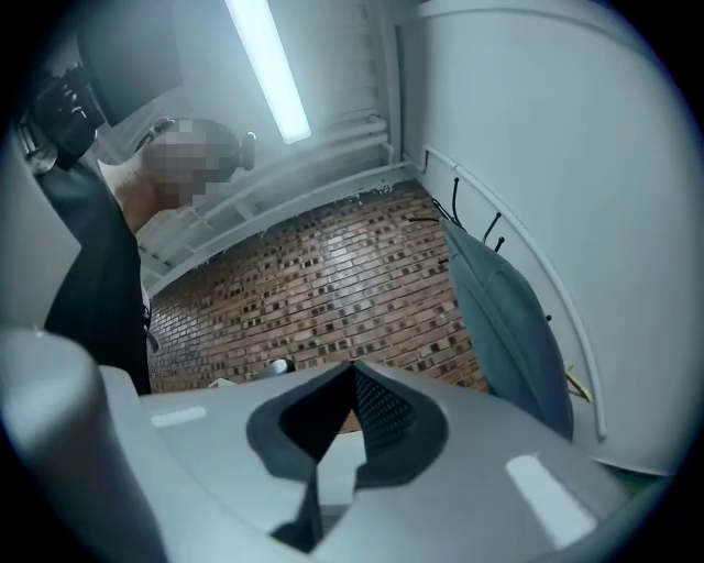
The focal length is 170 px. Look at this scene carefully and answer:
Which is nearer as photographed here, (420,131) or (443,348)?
(443,348)

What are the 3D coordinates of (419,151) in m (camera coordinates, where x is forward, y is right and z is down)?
(1.134, 0.547, -1.093)

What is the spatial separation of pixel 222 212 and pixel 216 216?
0.089 m

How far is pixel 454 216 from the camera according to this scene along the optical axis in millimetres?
644

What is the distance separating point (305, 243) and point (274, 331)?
68.6cm

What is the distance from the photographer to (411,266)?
1.026 m

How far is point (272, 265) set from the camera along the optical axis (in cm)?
122.1

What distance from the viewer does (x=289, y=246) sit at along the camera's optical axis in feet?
4.155

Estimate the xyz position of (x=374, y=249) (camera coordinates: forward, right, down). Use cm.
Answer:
(112.5, 13.7, -22.0)

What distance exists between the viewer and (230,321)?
107.8 centimetres

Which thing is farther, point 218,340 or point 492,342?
point 218,340

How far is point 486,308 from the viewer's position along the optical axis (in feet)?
1.098

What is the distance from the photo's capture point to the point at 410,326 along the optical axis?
879mm

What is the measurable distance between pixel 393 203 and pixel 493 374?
1312 mm

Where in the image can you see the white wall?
(572, 165)

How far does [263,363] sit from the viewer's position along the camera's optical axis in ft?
3.007

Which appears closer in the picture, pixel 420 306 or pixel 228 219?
pixel 420 306

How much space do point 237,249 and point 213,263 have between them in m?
0.322
